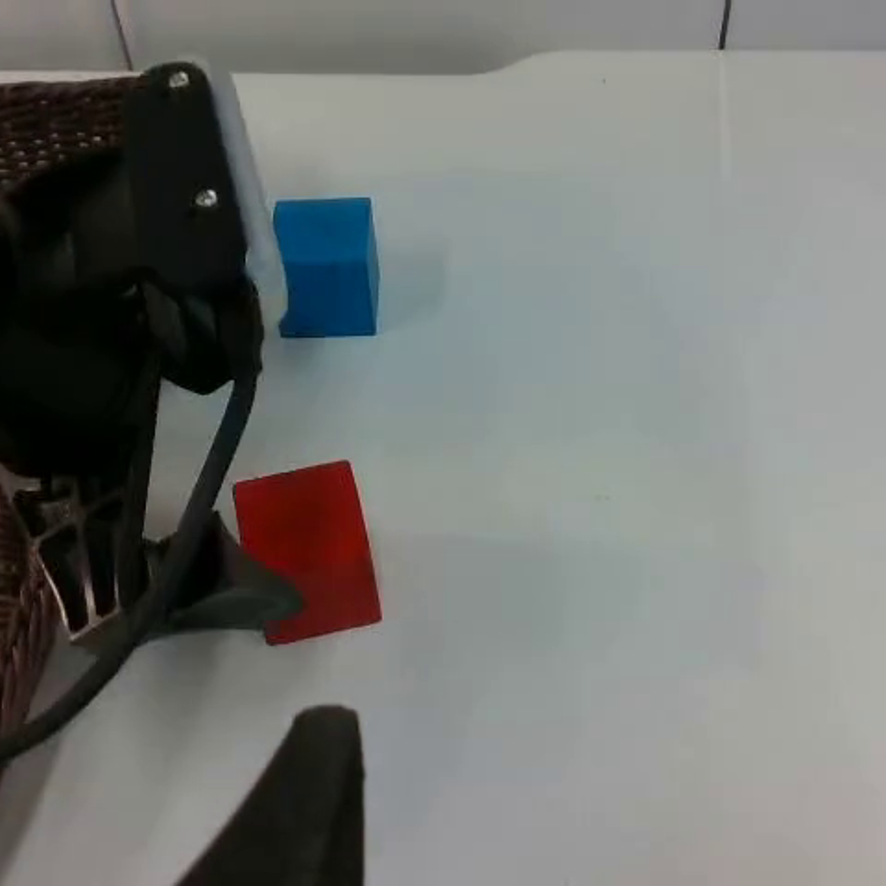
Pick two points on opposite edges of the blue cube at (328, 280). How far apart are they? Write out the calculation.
Physical size ≈ 6.7 cm
Opposite edges: (324, 200), (331, 336)
Size in the image = √((331 − 324)² + (336 − 200)²) = 136 px
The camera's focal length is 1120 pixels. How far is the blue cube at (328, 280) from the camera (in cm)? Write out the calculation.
Depth = focal length × physical size / size in the image = 1120 × 6.7 / 136 = 55.2 cm
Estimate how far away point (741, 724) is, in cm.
42.1
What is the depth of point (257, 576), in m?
0.351
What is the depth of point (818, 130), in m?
0.662
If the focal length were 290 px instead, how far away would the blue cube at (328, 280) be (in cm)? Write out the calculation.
Depth = focal length × physical size / size in the image = 290 × 6.7 / 136 = 14.3 cm
